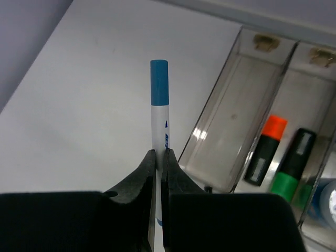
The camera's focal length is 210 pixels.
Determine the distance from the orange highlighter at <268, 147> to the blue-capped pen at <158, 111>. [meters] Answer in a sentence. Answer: The 3D distance between the orange highlighter at <268, 147> and the blue-capped pen at <158, 111> comes to 0.217 meters.
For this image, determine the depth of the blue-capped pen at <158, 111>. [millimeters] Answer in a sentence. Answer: The distance between the lens and the blue-capped pen at <158, 111> is 142 millimeters.
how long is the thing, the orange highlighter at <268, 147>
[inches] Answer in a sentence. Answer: The length of the orange highlighter at <268, 147> is about 4.2 inches.
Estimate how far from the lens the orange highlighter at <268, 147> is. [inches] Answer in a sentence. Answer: In camera coordinates, the orange highlighter at <268, 147> has a depth of 11.6 inches.
